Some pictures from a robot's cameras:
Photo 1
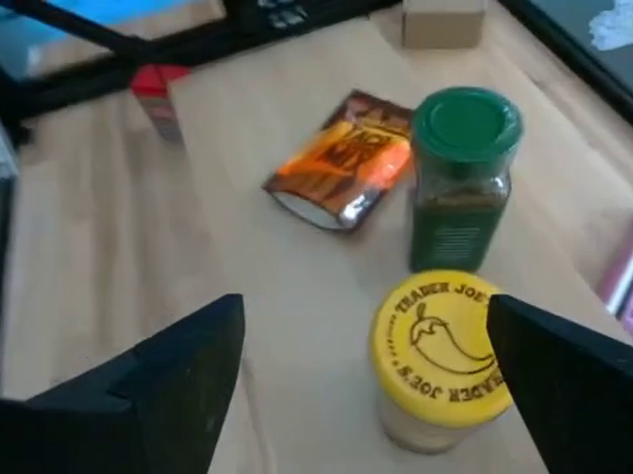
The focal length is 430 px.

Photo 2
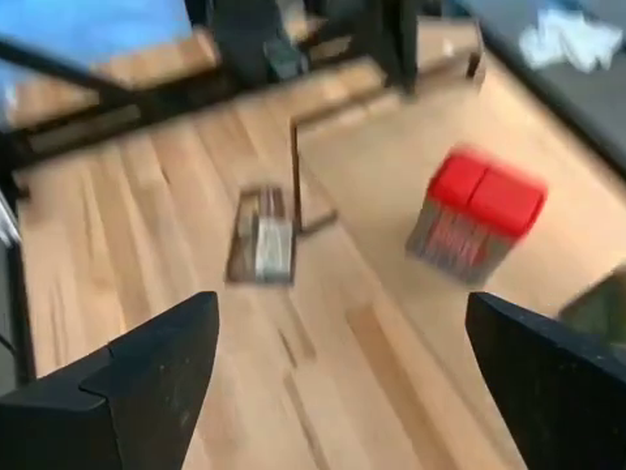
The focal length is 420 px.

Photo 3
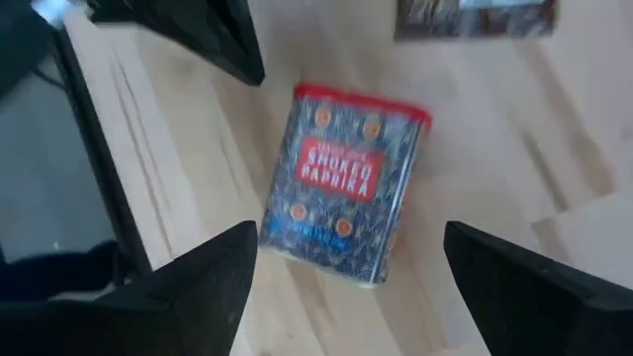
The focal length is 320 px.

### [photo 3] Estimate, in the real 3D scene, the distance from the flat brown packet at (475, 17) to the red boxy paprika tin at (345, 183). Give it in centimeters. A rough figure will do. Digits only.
12

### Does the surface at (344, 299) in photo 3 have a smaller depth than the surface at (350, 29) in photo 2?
Yes

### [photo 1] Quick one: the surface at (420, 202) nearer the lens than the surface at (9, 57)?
Yes

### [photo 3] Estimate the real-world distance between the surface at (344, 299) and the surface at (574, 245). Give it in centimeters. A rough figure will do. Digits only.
12

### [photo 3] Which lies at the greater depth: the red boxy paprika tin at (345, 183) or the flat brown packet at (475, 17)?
flat brown packet

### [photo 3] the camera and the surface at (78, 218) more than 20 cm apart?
Yes

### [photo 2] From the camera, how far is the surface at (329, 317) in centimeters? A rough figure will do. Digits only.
46

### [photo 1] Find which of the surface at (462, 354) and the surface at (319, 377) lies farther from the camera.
surface at (319, 377)

